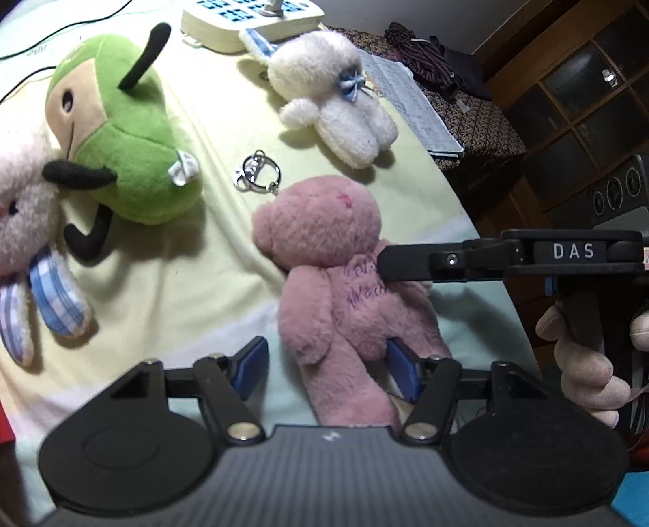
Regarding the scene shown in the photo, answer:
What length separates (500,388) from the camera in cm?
7.4

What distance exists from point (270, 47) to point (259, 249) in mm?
188

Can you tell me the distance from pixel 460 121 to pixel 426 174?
0.527 meters

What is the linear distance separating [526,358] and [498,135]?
2.557 feet

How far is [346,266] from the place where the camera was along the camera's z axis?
0.146m

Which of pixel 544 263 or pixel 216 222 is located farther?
pixel 216 222

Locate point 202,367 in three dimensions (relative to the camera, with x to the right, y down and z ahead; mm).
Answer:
(-44, 33, 91)

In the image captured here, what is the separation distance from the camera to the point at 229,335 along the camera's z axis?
0.157 meters

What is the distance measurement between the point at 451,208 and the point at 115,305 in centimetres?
29.3

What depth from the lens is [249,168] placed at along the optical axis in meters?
0.198

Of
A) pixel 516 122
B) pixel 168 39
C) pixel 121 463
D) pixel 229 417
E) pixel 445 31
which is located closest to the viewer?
pixel 121 463

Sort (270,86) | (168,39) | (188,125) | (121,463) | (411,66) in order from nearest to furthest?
(121,463), (168,39), (188,125), (270,86), (411,66)

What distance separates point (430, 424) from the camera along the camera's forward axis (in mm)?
63

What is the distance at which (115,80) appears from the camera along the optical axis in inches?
3.78

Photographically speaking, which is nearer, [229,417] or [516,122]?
[229,417]

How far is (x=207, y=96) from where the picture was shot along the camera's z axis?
7.99 inches

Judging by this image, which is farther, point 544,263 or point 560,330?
point 560,330

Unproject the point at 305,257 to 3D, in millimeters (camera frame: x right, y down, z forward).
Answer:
(-14, -6, 144)

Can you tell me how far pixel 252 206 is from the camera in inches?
7.46

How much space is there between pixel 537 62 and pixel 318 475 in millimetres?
1418

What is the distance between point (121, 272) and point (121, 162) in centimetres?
6.3

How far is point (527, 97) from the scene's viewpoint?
3.014ft

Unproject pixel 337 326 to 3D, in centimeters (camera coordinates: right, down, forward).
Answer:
(0.1, 2.7, 13.9)
